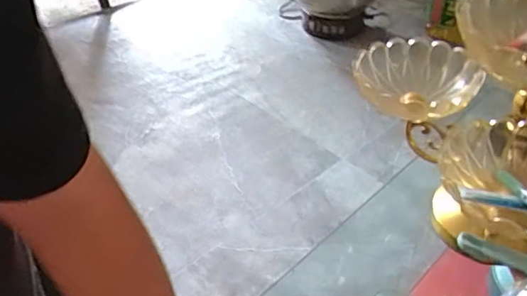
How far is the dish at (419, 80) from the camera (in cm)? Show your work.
Endpoints: (352, 76), (486, 76)
Real span ~ 15.9 cm
Apparent span = 486 - 352 = 134 px
Focal length ~ 490 px
Depth = focal length * real span / apparent span = 490 * 15.9 / 134 = 58.1 cm
